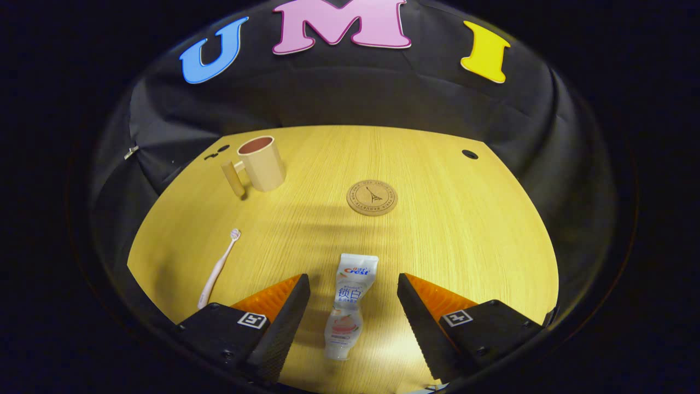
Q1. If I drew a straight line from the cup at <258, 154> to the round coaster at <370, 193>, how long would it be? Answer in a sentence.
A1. Measured in 3D, the distance from the cup at <258, 154> to the round coaster at <370, 193> is 22.4 centimetres.

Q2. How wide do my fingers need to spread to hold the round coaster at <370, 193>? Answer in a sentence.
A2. To grasp the round coaster at <370, 193>, the gripper must open about 9.2 centimetres.

